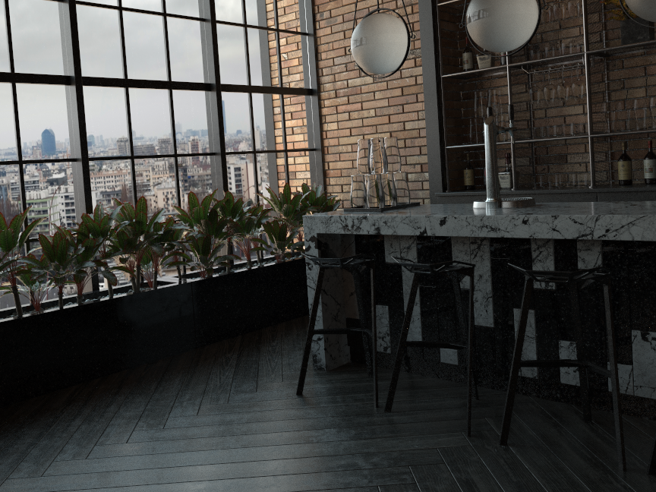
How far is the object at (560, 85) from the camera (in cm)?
499.5
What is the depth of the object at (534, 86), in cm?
495.5
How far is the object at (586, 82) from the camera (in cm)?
485.3
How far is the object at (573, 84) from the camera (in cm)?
492.6
